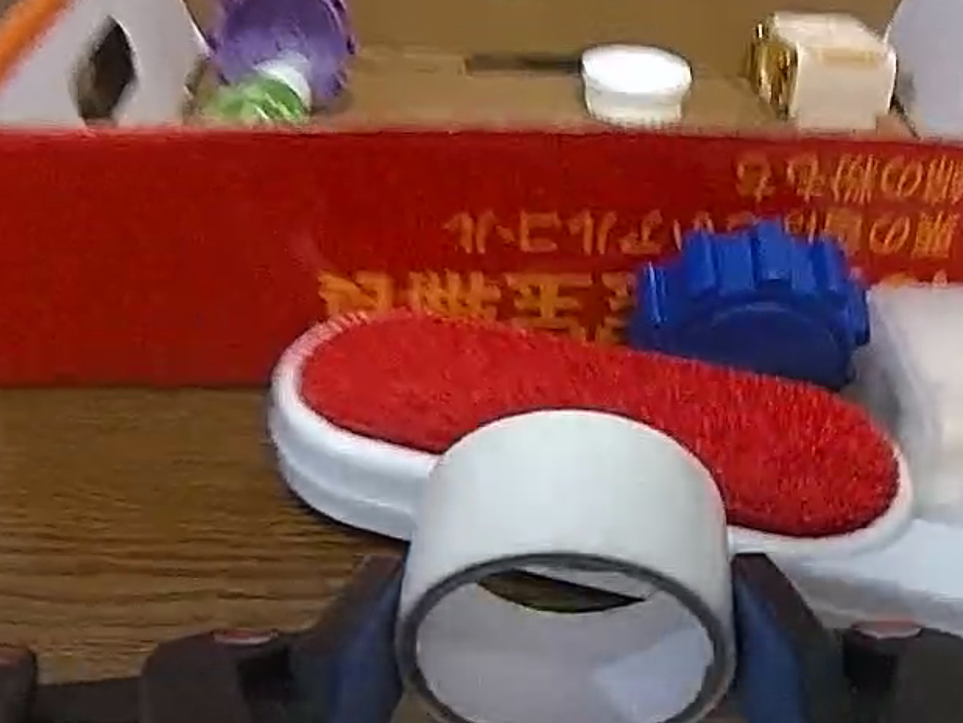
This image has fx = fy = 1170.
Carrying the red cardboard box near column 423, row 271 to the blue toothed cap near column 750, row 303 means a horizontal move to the right in the frame.
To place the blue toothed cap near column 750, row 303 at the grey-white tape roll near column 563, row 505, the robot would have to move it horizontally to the left in the image.
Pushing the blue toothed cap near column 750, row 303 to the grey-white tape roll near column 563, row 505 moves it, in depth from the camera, closer
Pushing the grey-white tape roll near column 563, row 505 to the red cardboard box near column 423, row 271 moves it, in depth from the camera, farther
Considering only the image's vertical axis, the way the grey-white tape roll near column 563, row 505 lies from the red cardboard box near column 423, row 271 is down.
